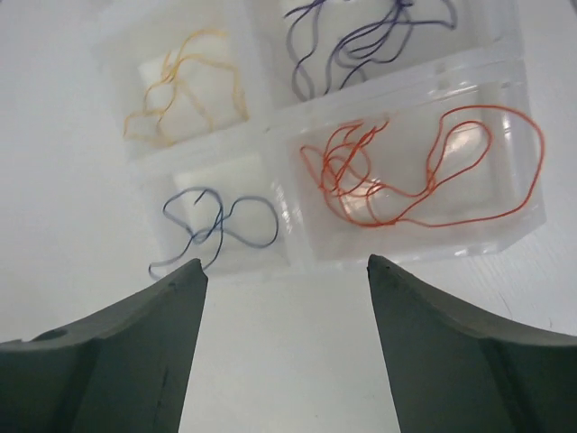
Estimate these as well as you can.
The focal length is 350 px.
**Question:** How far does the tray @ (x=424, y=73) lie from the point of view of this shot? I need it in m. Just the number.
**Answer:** 0.225

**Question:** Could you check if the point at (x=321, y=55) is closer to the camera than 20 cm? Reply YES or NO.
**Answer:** NO

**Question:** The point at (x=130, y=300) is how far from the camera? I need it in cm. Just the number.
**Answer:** 9.7

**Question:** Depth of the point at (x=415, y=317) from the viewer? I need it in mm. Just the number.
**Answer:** 95

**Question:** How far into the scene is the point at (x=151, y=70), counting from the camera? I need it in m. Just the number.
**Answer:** 0.363

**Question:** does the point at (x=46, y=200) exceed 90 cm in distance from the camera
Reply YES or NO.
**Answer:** NO

